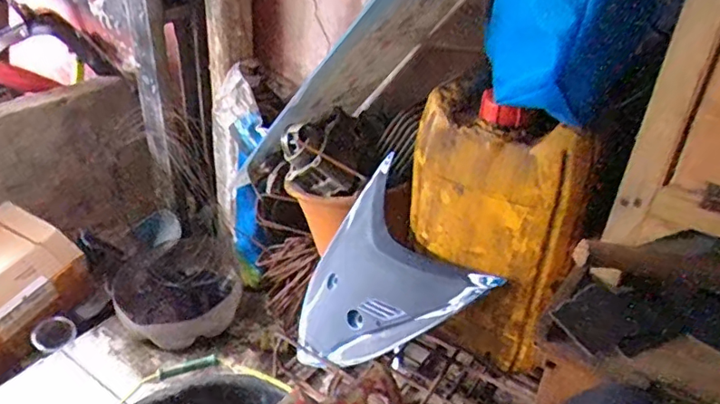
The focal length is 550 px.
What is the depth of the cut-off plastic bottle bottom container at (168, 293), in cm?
114.4
